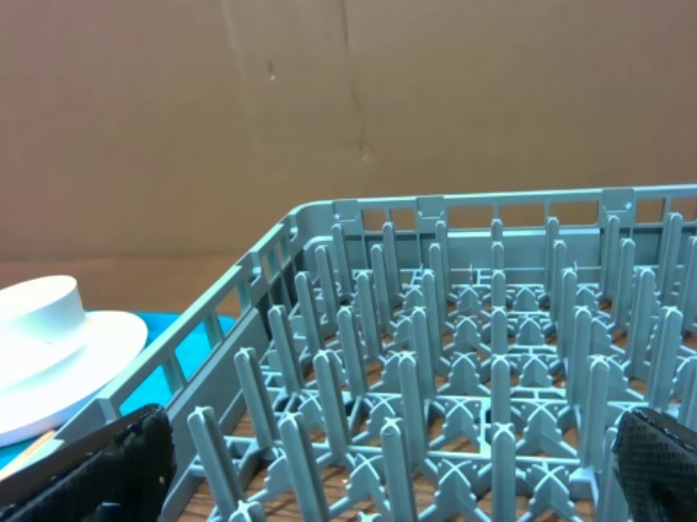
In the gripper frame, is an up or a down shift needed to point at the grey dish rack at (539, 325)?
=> down
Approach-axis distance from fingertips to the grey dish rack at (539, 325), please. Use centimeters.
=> 29.3
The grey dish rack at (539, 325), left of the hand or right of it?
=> right
